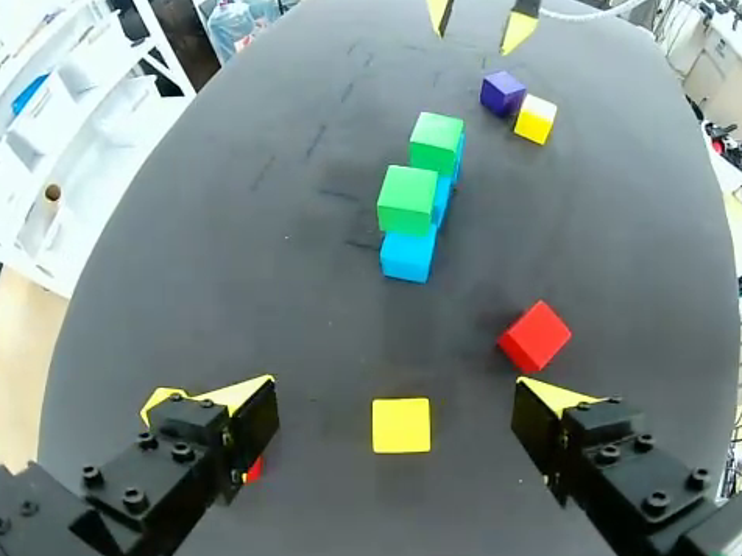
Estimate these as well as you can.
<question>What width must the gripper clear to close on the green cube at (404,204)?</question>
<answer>Roughly 29 millimeters</answer>
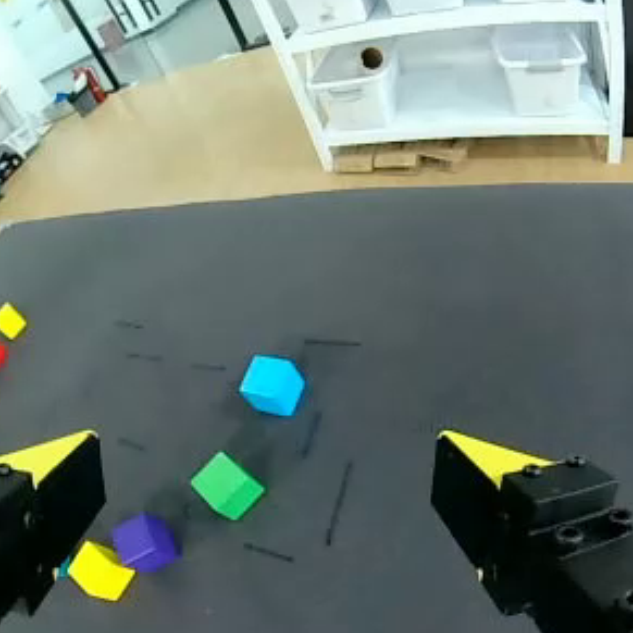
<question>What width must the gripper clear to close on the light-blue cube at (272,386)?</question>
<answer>Roughly 39 millimeters</answer>
